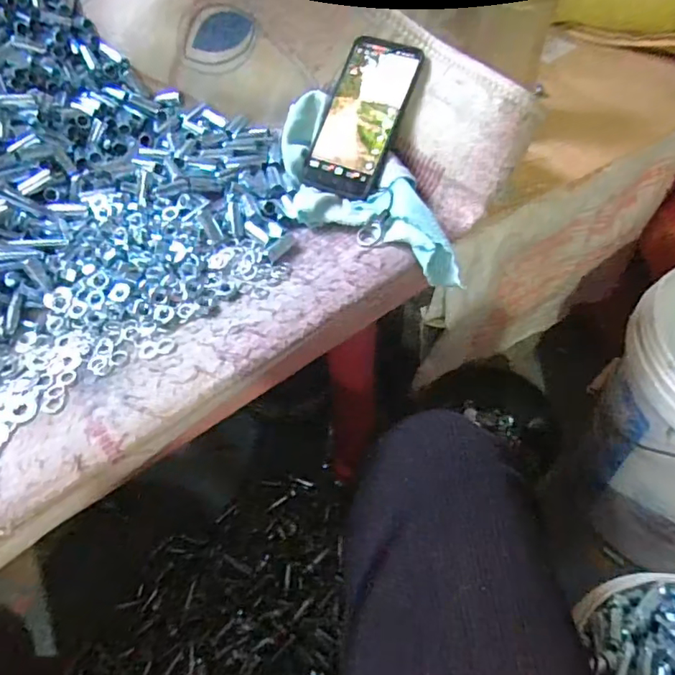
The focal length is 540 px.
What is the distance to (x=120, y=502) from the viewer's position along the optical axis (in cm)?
81.6

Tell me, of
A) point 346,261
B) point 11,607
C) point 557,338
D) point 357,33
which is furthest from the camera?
point 557,338

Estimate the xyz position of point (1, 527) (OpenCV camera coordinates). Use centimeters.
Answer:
(-21.4, 12.1, 34.4)

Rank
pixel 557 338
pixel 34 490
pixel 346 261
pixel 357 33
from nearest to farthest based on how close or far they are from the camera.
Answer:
pixel 34 490 → pixel 346 261 → pixel 357 33 → pixel 557 338

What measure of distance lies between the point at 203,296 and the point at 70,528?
21.29 inches

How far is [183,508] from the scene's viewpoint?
2.758 feet

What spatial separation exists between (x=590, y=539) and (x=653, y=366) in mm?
344

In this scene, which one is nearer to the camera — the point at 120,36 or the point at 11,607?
the point at 120,36

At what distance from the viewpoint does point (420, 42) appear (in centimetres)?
52.3

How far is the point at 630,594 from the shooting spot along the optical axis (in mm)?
557

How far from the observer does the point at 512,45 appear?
2.083ft

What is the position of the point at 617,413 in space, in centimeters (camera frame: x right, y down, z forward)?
(36.8, 10.1, 71.1)

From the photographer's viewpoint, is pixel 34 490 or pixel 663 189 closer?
pixel 34 490

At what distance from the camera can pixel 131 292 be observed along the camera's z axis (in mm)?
455

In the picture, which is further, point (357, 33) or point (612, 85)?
point (612, 85)

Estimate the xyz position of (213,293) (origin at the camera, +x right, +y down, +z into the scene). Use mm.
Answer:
(-106, -38, 463)

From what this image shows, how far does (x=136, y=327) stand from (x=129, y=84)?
1.006 feet

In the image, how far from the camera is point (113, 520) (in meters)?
0.804

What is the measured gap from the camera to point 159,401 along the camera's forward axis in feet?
1.292

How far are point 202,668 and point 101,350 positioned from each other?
0.429 meters

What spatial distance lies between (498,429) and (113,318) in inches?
24.36

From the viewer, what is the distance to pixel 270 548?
0.775 m

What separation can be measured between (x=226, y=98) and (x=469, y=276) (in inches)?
12.96
